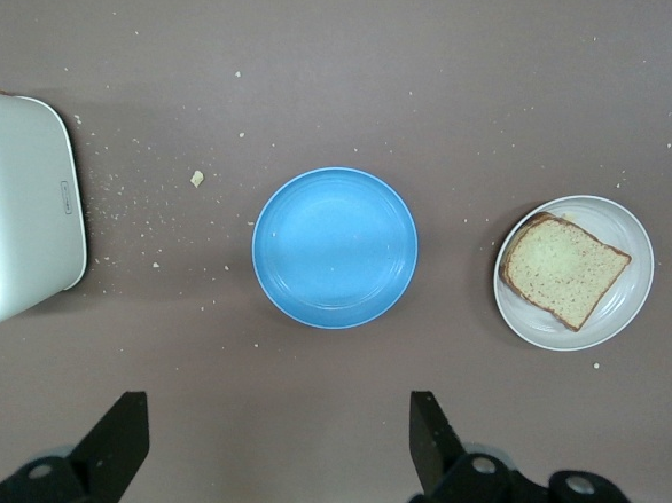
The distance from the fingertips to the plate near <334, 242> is 15.4 inches.
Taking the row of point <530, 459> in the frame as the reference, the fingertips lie above it.
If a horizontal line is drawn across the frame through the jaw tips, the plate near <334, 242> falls above it.
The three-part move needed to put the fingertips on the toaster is 10.3 inches to the left, 2.2 inches up and 9.6 inches forward.
